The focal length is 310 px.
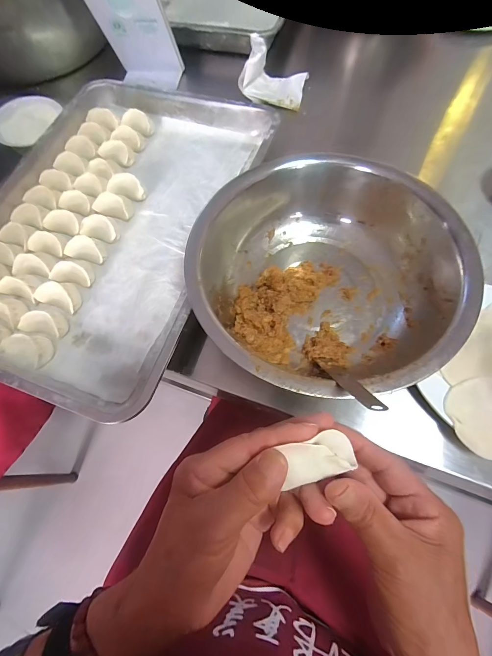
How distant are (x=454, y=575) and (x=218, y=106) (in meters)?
0.597

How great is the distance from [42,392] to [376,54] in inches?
35.45

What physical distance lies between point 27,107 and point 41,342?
0.414m

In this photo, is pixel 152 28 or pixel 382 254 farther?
pixel 152 28

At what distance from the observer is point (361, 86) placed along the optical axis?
715mm

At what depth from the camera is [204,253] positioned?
1.071 feet

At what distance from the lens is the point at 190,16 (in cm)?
72.9

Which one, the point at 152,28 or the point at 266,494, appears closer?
the point at 266,494

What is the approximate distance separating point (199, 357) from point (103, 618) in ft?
0.883

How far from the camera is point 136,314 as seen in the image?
38.5 centimetres

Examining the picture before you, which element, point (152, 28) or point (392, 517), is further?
point (152, 28)

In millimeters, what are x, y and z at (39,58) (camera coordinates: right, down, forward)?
(-370, -483, 550)

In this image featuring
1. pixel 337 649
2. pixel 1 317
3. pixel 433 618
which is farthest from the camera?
pixel 1 317

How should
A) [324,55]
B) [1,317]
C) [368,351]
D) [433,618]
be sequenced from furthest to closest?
1. [324,55]
2. [1,317]
3. [368,351]
4. [433,618]

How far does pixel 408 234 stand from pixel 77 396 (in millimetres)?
414

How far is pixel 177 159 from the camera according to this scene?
0.488 metres

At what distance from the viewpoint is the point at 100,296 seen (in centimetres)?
40.0

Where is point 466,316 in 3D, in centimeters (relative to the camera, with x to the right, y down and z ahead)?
(19.9, -1.0, 27.8)

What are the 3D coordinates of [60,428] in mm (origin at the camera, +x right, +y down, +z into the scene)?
(-577, 311, 953)

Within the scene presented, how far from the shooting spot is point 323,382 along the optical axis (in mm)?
262

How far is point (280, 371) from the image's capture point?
266mm

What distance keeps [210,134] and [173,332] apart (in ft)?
1.219

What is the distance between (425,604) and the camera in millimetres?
167
